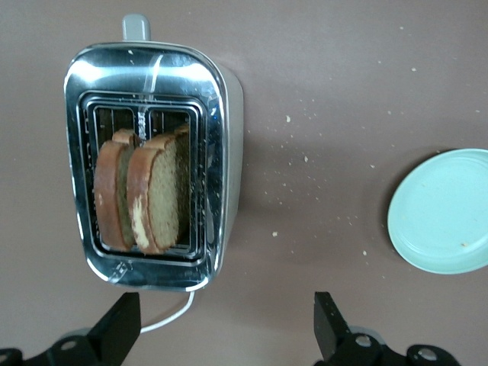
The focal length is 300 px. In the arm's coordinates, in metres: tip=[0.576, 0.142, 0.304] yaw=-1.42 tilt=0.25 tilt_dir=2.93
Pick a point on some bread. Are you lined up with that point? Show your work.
Bread: pixel (158, 174)
Going straight down, the gripper lands at: (256, 163)
Error right in the picture ≈ -0.072 m
Error up in the picture ≈ 0.042 m (measured in the arm's xy plane; from this camera angle, the point appears below the landing spot)
Picture right, in the arm's axes = (cos(yaw), sin(yaw)) = (cos(-1.42), sin(-1.42)) = (0.150, -0.989)
Picture up, in the arm's axes = (-sin(yaw), cos(yaw)) = (0.989, 0.150)
Move = error right × picture right + error up × picture up = -0.072 × (0.150, -0.989) + 0.042 × (0.989, 0.150) = (0.031, 0.078) m
Target = tip + move = (0.576, 0.142) + (0.031, 0.078) = (0.607, 0.220) m
Length of the move = √(0.031² + 0.078²) = 0.084 m
Lined up (within 0.02 m)? 0.084 ≥ 0.02, so no
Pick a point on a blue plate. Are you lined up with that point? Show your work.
Blue plate: pixel (438, 213)
Going straight down, the gripper lands at: (256, 163)
Error right in the picture ≈ 0.277 m
Error up in the picture ≈ -0.079 m
Picture right, in the arm's axes = (cos(yaw), sin(yaw)) = (cos(-1.42), sin(-1.42)) = (0.150, -0.989)
Picture up, in the arm's axes = (-sin(yaw), cos(yaw)) = (0.989, 0.150)
Move = error right × picture right + error up × picture up = 0.277 × (0.150, -0.989) + (-0.079) × (0.989, 0.150) = (-0.037, -0.286) m
Target = tip + move = (0.576, 0.142) + (-0.037, -0.286) = (0.539, -0.144) m
Length of the move = √((-0.037)² + (-0.286)²) = 0.288 m
Lined up (within 0.02 m)? 0.288 ≥ 0.02, so no
